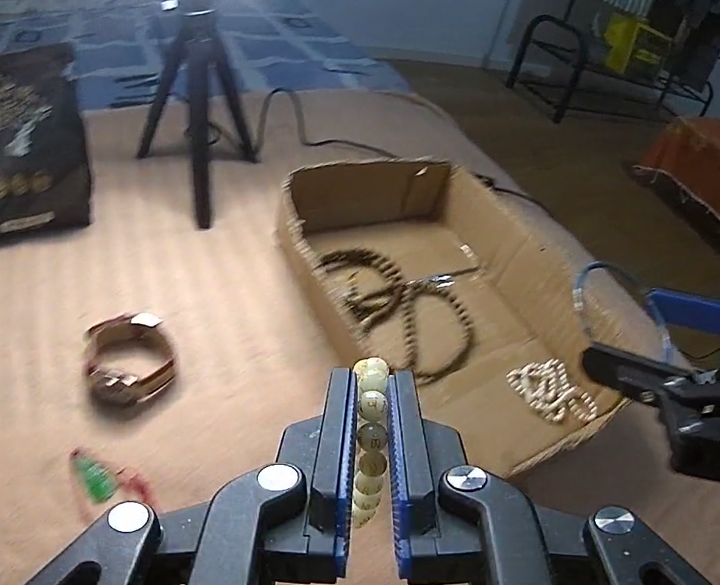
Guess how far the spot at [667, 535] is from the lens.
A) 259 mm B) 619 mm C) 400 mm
A
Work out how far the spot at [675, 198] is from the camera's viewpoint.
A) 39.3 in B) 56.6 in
B
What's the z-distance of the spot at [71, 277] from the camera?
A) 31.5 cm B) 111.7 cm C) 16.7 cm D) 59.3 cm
A
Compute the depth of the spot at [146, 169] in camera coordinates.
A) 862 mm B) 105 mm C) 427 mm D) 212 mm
C
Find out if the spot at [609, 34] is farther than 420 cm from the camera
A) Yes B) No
B
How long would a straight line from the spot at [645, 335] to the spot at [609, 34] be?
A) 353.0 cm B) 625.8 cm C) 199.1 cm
C
